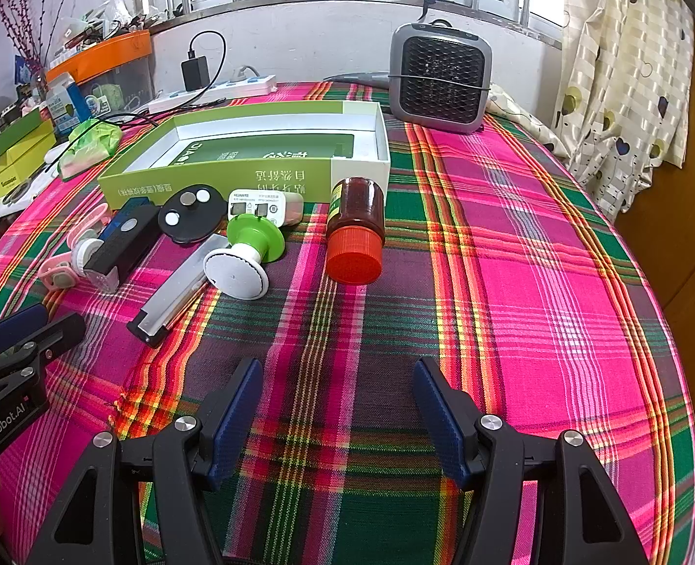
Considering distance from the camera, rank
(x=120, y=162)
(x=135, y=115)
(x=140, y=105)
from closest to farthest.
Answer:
(x=120, y=162), (x=135, y=115), (x=140, y=105)

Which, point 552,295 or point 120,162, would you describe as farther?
point 120,162

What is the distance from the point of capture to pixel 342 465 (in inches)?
3.83

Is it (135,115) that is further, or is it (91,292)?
(135,115)

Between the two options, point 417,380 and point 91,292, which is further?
point 91,292

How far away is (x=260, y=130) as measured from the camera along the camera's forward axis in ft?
0.957

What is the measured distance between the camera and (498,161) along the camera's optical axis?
27.6 cm

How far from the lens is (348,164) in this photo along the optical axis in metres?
0.178

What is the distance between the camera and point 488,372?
0.123m

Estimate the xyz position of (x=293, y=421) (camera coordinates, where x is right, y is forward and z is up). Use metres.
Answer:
(-0.021, 0.108, -0.055)

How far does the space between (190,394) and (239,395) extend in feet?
0.146

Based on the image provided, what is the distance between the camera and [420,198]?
21.0 cm

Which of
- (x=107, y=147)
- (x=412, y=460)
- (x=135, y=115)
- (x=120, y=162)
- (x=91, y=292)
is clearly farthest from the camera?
(x=135, y=115)

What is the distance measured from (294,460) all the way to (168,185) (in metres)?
0.201

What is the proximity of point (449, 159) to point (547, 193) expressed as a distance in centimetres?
10.6

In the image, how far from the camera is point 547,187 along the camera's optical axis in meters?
0.248

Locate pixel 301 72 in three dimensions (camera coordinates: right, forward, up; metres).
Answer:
(-0.104, 0.583, 0.501)

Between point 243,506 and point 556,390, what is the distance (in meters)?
0.147

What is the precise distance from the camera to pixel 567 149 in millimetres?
456

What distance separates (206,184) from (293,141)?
0.385 feet

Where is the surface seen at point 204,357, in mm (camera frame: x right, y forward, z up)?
(-65, 124, -34)

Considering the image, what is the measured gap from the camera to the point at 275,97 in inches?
16.40

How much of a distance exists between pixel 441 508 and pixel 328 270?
4.59 inches
